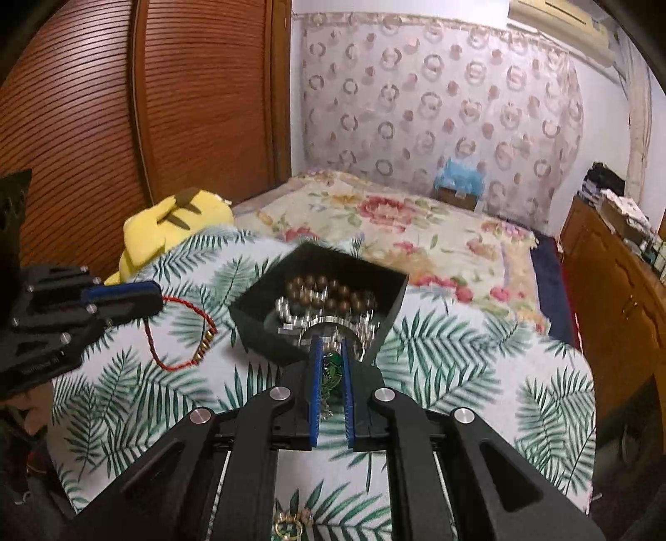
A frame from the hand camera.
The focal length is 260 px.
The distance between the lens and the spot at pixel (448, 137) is 1578 millimetres.
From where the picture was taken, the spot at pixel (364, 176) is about 2072 millimetres away.
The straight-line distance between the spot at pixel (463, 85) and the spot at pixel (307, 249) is 1952 millimetres.
